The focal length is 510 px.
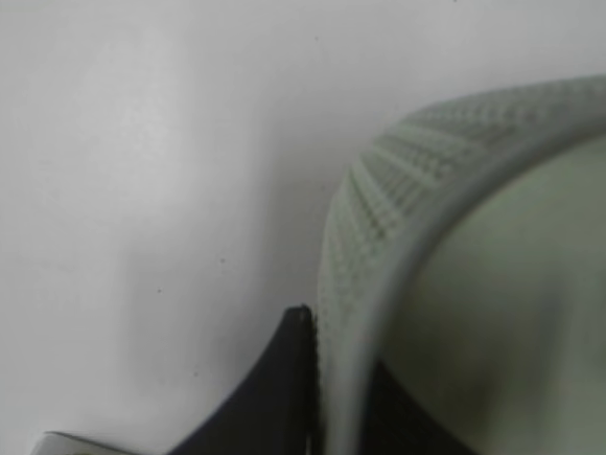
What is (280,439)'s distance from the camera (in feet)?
0.23

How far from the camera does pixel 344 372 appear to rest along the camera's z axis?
89 mm

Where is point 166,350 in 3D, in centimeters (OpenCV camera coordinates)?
(-5.2, 4.7, 19.9)

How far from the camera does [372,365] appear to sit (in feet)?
0.30

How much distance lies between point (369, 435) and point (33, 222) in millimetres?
156

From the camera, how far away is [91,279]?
0.624 ft

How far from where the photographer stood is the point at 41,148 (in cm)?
17.9

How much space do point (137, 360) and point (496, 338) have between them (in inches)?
5.23

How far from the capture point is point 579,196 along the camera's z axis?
0.17m

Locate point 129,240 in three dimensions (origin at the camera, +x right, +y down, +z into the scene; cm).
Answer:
(-6.4, 0.5, 18.9)

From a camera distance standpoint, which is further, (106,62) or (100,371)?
(100,371)

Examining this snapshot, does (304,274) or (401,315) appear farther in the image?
(304,274)

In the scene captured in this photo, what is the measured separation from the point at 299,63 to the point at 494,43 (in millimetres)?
75

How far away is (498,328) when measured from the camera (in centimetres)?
18.3

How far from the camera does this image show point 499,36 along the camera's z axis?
0.631 feet

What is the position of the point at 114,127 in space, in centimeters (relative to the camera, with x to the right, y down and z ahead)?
(-6.6, -3.5, 18.1)

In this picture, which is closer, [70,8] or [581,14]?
[70,8]

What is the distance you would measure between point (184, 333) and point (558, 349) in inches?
5.43

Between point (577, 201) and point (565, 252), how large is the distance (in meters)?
0.02

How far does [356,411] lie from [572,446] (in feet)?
0.52

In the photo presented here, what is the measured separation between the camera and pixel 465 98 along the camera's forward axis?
195 mm
